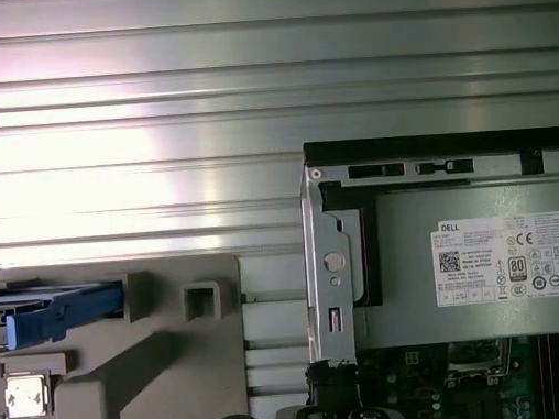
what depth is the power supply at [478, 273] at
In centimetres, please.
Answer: About 21.2 centimetres from the camera.
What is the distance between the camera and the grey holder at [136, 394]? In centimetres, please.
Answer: 28.7 centimetres, roughly.
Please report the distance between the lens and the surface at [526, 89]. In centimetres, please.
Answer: It's roughly 37.4 centimetres from the lens.
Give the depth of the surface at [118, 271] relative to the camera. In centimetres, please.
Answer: Looks like 37.7 centimetres.
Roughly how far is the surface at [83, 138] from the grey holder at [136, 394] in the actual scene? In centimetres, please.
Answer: I'd say 22.5 centimetres.
